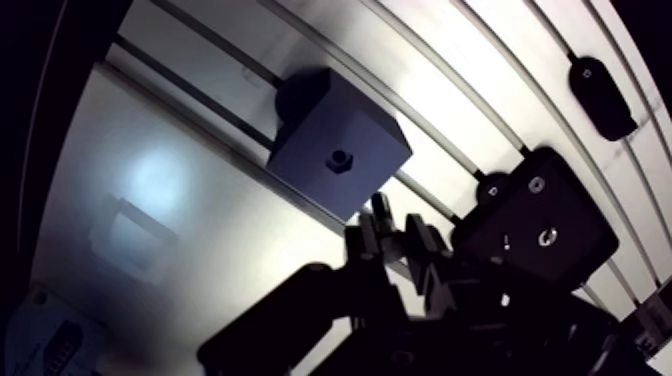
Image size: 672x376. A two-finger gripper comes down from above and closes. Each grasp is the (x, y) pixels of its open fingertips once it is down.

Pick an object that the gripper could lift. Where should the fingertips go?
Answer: [[572, 201], [588, 175]]

